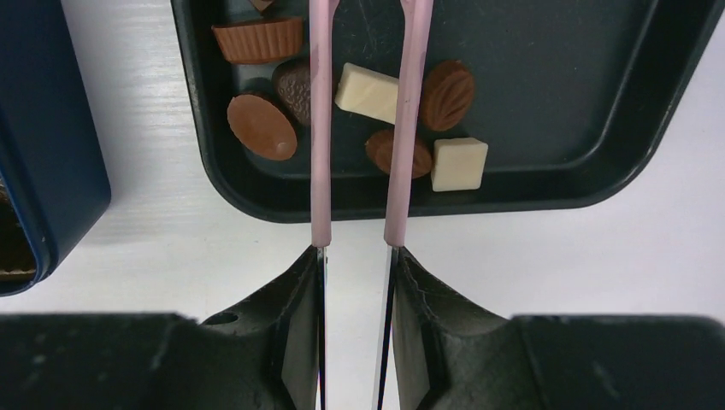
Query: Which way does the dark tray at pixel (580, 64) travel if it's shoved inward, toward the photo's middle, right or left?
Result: left
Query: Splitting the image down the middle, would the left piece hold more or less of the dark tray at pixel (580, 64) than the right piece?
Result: less
